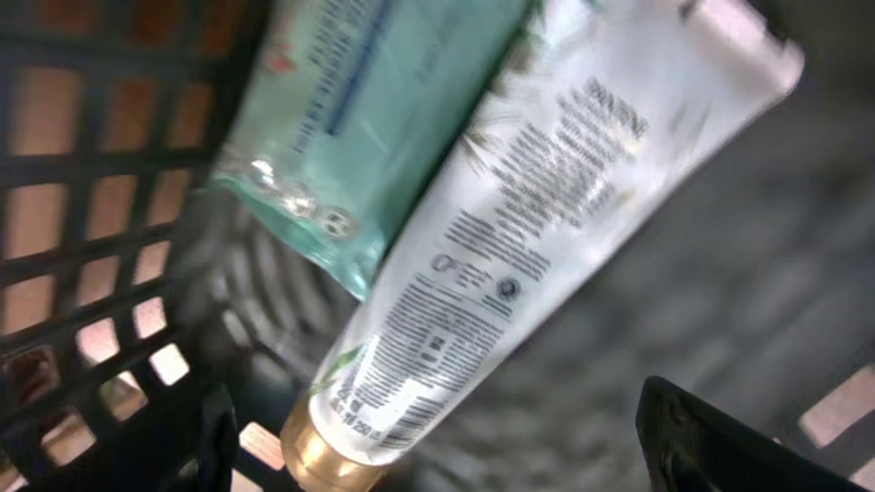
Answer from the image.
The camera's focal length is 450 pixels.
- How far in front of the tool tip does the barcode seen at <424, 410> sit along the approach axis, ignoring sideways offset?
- 4.3cm.
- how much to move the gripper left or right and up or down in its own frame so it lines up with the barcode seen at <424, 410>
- Left by 0.5cm, down by 4.7cm.
